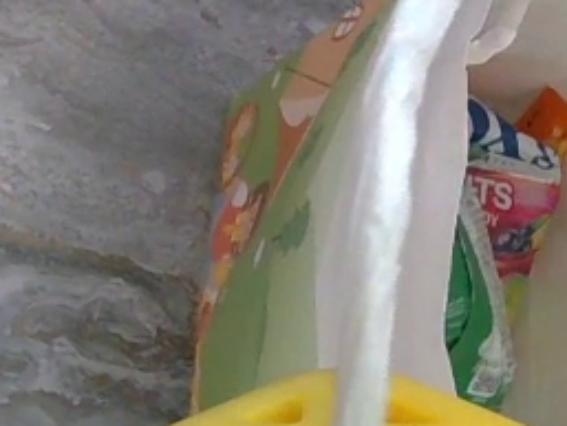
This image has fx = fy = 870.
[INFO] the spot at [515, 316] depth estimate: 14.8 in
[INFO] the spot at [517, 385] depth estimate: 14.9 in
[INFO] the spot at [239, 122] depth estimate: 15.2 in
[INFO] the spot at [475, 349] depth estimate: 10.9 in
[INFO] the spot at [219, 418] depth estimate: 3.2 in
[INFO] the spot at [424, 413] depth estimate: 3.2 in
